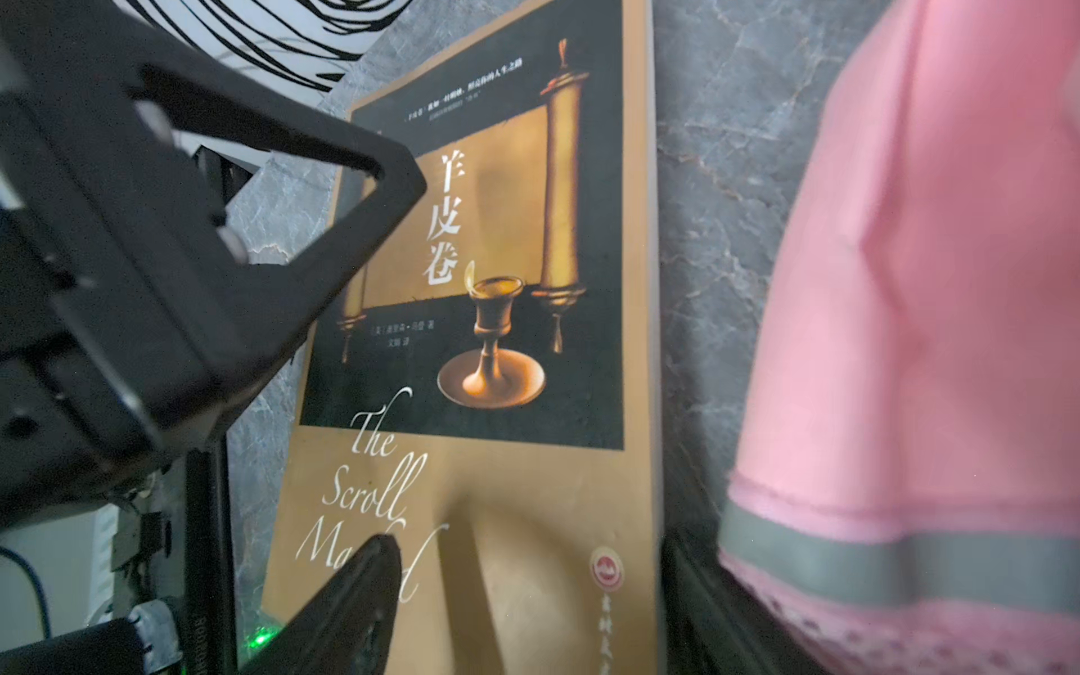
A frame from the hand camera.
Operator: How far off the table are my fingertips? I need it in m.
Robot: 0.020
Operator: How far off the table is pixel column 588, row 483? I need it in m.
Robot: 0.019
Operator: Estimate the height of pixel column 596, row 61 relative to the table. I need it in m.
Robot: 0.020
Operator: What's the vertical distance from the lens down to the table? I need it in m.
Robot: 0.113
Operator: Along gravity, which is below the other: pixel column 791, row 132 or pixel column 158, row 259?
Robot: pixel column 791, row 132
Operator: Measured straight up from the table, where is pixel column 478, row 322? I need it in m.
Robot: 0.017
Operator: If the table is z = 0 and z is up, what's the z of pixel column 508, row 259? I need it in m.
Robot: 0.017
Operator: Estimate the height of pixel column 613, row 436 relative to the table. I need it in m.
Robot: 0.020
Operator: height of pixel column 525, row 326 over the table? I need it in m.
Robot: 0.018
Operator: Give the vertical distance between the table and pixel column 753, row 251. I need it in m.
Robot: 0.000
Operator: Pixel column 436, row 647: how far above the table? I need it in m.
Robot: 0.019
